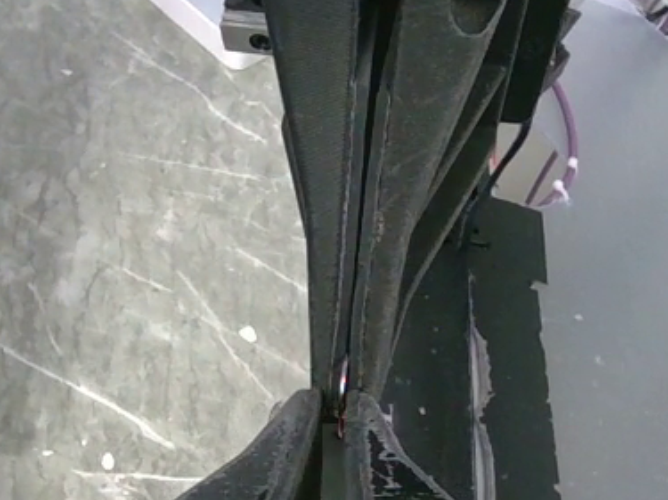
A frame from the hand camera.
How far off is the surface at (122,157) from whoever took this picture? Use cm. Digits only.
48.8

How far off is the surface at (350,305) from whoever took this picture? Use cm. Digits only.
14.3

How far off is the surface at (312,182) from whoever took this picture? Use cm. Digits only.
13.8

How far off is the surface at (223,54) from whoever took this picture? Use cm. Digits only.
55.9

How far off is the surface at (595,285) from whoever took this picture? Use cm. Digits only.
54.2

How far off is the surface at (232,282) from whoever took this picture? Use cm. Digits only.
45.9

